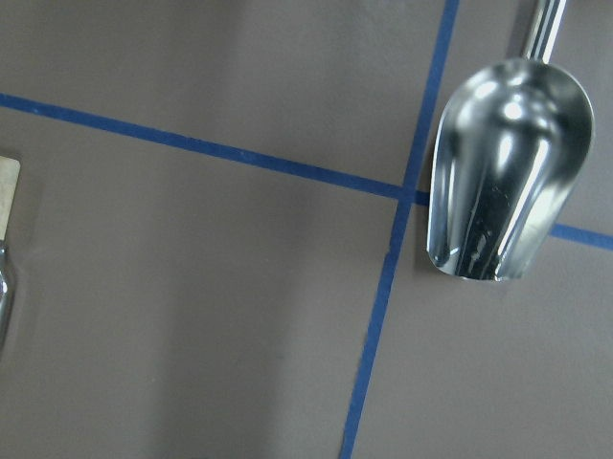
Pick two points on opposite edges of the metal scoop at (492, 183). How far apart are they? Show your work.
Actual size ≈ 15.7 cm
Edges: (453, 273), (551, 51)
Size in pixels = sqrt((551 - 453)^2 + (273 - 51)^2) = 243 px
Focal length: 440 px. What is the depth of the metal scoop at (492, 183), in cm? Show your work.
Distance = focal length * actual size / size in pixels = 440 * 15.7 / 243 = 28.4 cm
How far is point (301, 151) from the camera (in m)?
0.329
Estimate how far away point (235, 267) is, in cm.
33.1
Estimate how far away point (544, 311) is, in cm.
32.4
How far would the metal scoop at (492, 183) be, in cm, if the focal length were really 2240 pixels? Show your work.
Distance = focal length * actual size / size in pixels = 2240 * 15.7 / 243 = 144.7 cm
